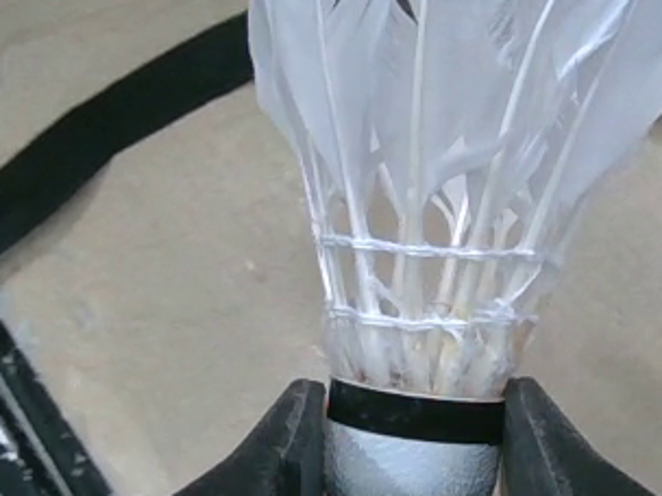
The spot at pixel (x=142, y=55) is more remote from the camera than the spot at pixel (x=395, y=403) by 16.3 centimeters.
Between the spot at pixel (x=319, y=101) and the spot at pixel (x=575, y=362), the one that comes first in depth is the spot at pixel (x=319, y=101).
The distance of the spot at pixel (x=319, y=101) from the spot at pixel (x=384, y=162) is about 1.1 centimeters.
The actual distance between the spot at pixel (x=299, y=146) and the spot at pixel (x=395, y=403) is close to 3.7 centimeters.
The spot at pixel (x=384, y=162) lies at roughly 12.1 centimeters from the camera.
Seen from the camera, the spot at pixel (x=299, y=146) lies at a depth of 12.7 centimeters.
